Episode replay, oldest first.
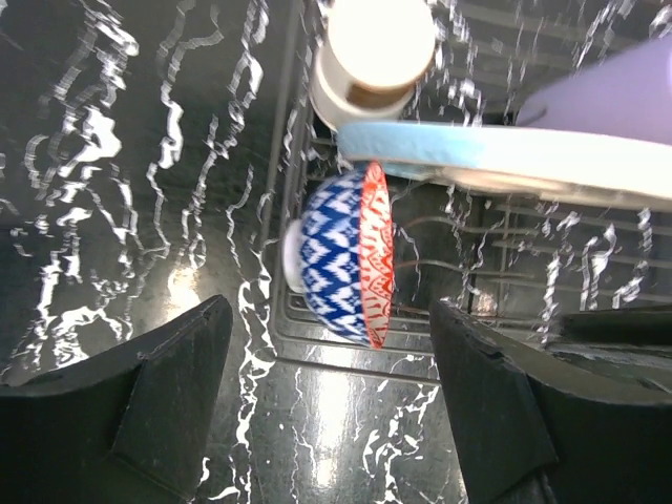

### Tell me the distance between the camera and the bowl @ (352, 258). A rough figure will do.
about 21 cm

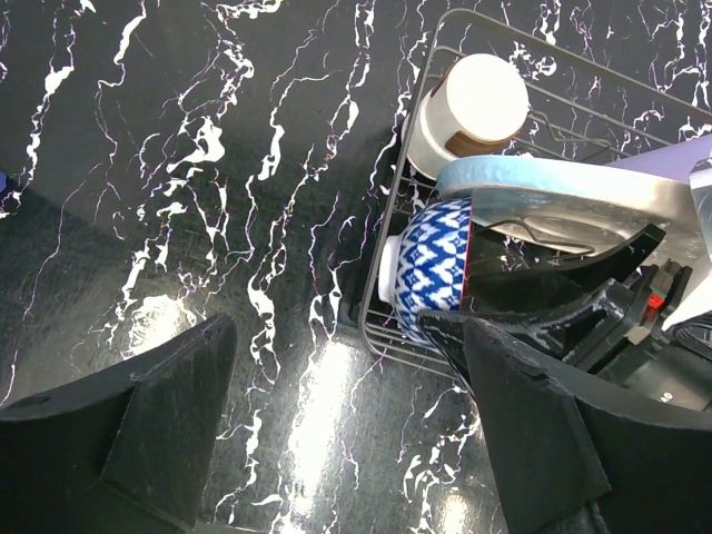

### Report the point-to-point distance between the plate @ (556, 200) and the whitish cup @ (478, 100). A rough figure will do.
about 10 cm

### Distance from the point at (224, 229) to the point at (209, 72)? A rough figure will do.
about 14 cm

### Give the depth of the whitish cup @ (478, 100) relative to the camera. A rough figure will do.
about 31 cm

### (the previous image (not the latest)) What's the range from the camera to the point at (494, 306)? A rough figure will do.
about 36 cm

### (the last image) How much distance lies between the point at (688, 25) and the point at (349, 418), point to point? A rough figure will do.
about 59 cm

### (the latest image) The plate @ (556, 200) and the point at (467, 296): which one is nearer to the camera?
the plate @ (556, 200)

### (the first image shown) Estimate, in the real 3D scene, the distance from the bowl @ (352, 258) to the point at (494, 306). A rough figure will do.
about 21 cm

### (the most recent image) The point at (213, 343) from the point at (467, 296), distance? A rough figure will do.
about 21 cm

